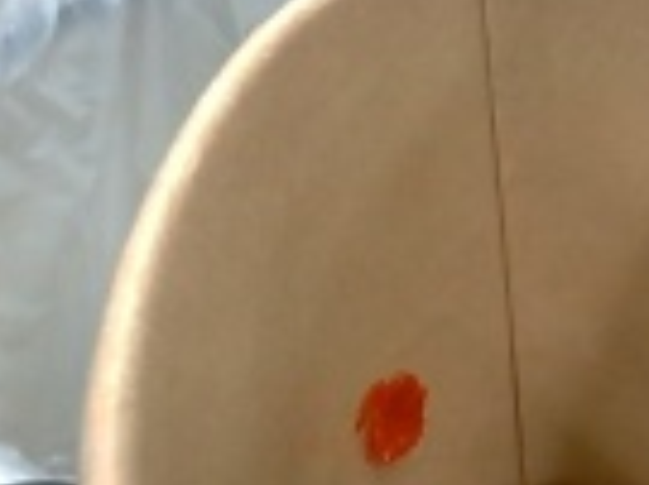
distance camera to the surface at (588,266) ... 120 mm
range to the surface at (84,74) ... 311 mm
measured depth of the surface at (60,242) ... 332 mm
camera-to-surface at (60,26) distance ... 301 mm
